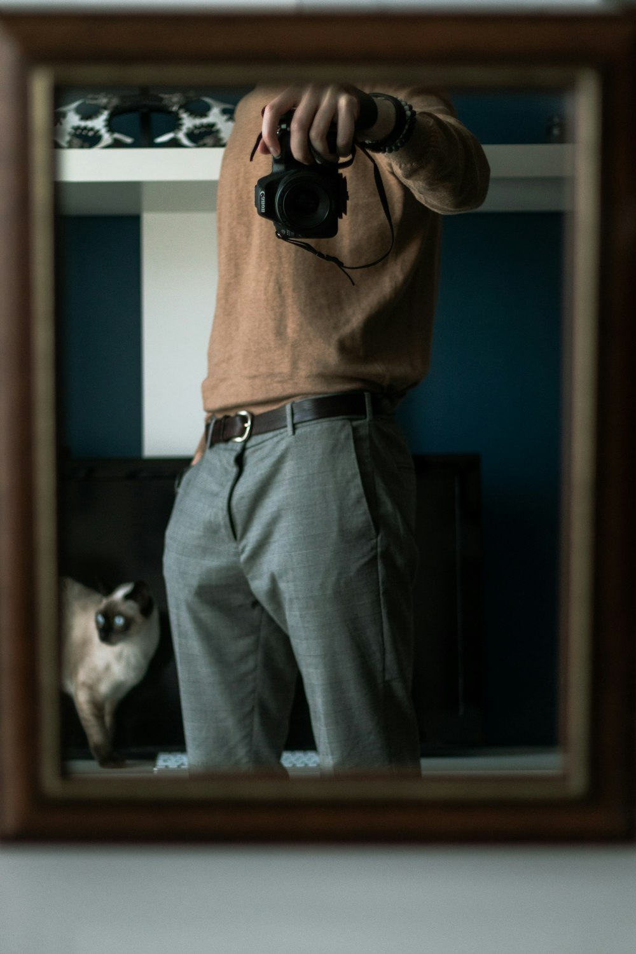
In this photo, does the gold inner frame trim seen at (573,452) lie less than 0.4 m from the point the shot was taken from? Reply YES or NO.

NO.

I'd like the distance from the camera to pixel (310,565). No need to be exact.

0.87 m.

